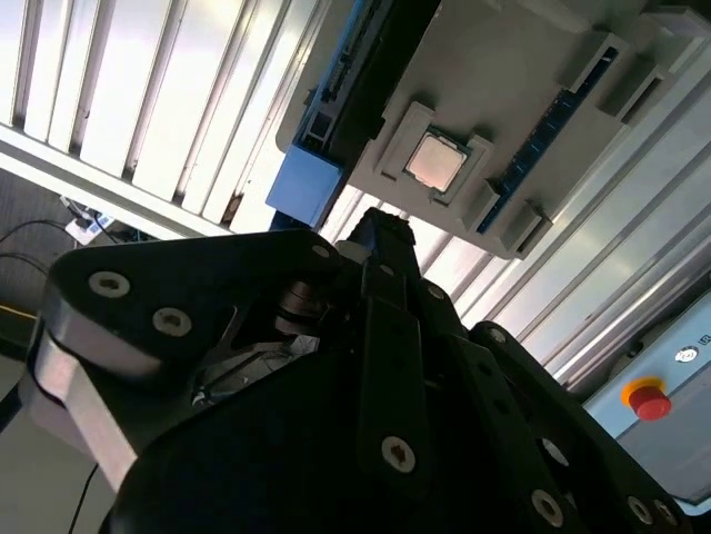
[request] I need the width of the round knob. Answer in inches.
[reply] I'd say 1.1 inches.
